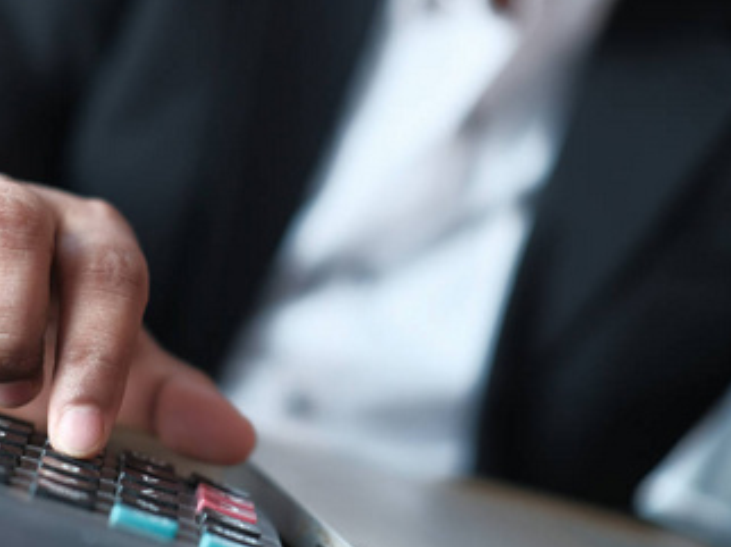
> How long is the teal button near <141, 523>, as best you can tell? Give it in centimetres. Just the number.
1.3
